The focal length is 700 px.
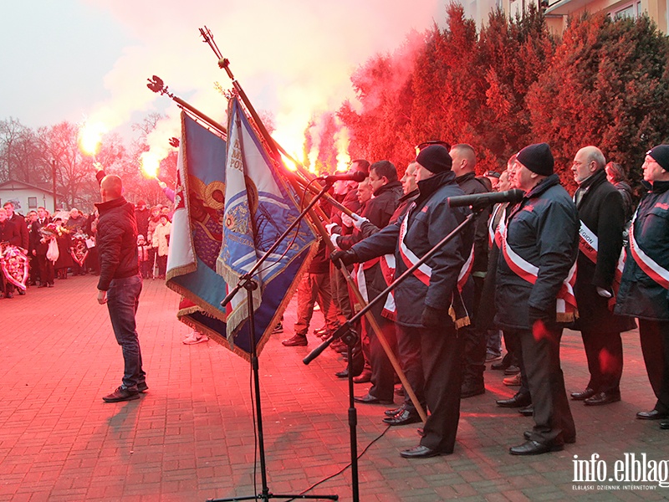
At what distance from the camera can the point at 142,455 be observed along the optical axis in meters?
5.42

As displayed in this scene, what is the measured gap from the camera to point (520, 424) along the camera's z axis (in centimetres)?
594

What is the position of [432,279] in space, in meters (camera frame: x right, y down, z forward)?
(0.71, 0.20, 5.03)

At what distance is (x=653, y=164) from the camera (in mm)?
5831

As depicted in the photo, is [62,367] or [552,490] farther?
[62,367]

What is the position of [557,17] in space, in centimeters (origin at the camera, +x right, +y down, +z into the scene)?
(906, -947, 2844)

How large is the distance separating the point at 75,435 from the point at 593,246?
483cm

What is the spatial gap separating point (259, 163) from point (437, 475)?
304 cm

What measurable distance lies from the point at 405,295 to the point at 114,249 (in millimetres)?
3097

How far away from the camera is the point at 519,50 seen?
67.1ft

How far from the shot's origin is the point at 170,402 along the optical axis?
694cm

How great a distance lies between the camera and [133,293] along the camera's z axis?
720 cm

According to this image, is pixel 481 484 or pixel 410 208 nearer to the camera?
pixel 481 484

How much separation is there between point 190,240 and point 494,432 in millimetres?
3222

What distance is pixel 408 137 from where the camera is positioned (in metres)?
23.2

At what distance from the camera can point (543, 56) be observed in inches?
784

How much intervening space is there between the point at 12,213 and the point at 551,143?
14.2 metres

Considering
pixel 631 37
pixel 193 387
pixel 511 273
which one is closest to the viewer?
pixel 511 273

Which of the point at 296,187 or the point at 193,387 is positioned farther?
the point at 193,387

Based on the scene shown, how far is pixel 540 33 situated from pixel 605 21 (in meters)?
4.19

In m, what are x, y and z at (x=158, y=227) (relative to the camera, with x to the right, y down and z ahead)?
(-5.32, -0.72, 21.03)

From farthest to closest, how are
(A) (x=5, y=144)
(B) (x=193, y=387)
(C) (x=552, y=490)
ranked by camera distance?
1. (A) (x=5, y=144)
2. (B) (x=193, y=387)
3. (C) (x=552, y=490)

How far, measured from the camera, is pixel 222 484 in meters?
4.78
